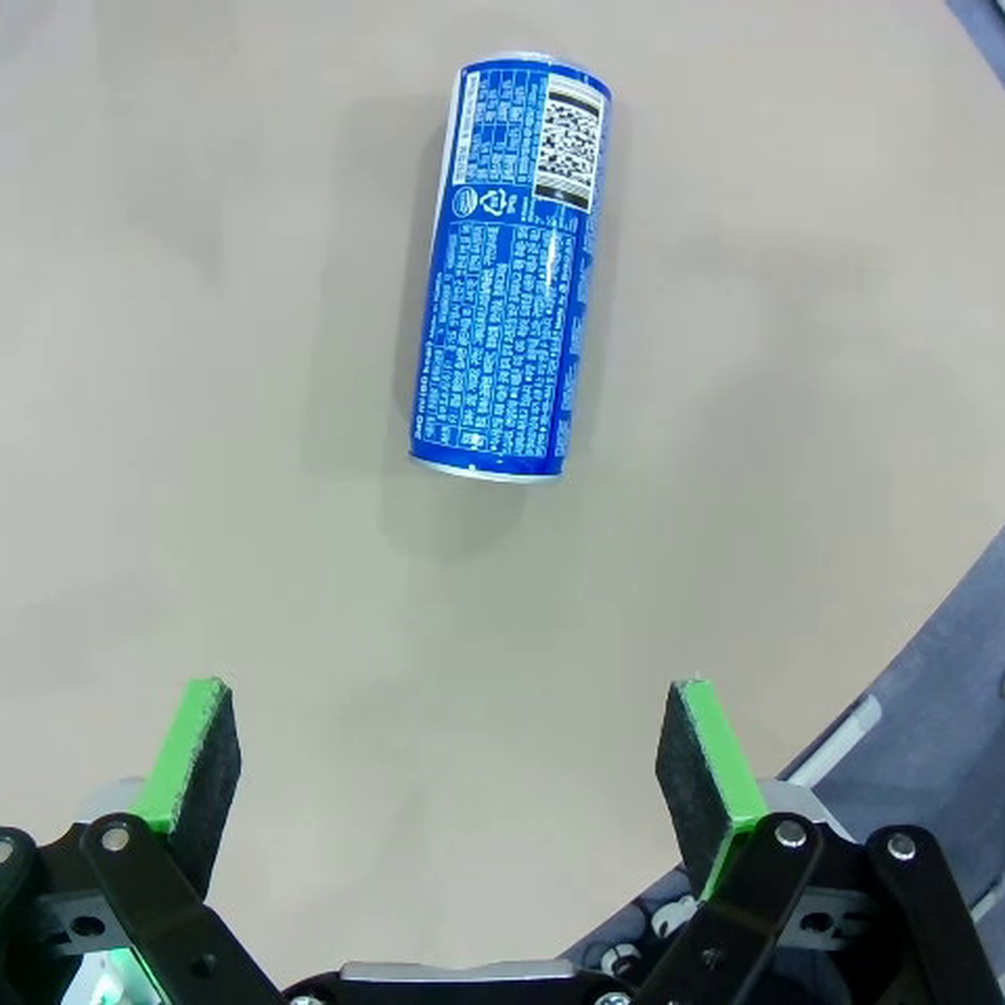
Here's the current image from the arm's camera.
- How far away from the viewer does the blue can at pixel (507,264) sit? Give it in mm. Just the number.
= 217
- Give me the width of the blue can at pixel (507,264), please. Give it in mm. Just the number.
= 49
